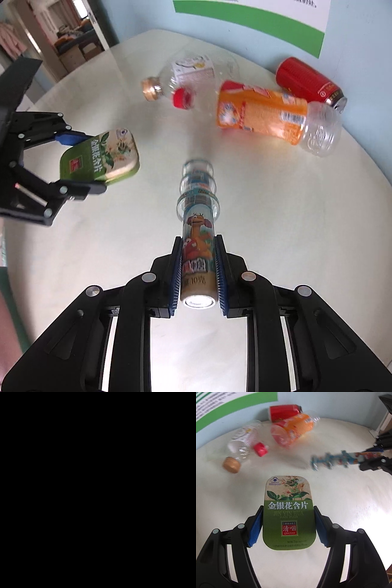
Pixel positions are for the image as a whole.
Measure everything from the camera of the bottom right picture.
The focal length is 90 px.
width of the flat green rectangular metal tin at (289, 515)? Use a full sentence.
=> To grasp the flat green rectangular metal tin at (289, 515), the gripper must open about 5.7 centimeters.
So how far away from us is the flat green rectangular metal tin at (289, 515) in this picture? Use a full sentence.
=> The photo places the flat green rectangular metal tin at (289, 515) at a depth of 9.9 centimeters.
